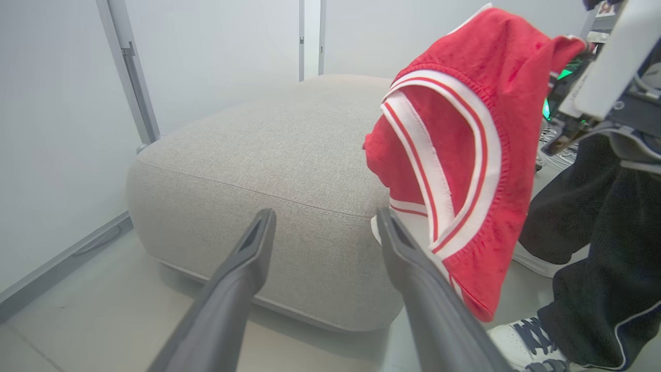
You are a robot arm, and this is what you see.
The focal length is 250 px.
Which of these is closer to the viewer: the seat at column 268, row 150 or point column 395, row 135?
Point column 395, row 135
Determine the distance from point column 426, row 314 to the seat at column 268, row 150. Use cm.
~39.3 cm
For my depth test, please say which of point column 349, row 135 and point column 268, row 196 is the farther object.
Point column 349, row 135
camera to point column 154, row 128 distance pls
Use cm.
~73.1 cm
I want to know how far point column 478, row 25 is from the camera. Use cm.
~16.8 cm
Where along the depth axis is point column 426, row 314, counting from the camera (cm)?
~6.1 cm
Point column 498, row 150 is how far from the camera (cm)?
~16.7 cm
